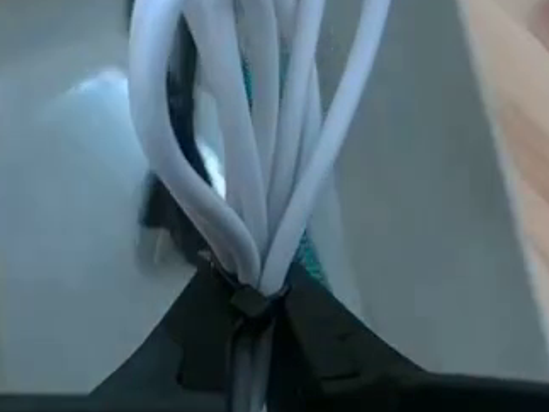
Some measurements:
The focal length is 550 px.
[INFO] point (250, 331) z-depth (inches): 3.3
[INFO] point (522, 5) or point (381, 257) farther away: point (522, 5)
[INFO] distance from camera to point (257, 193) (inches): 3.5
[INFO] point (410, 232) distance from lens (inches): 6.6
[INFO] nearest pick (point (531, 177), point (50, 123)): point (50, 123)
[INFO] straight-line distance point (257, 193) to point (410, 232) (inches): 3.5
[INFO] measured distance point (522, 5) to point (50, 123) (inches): 7.7
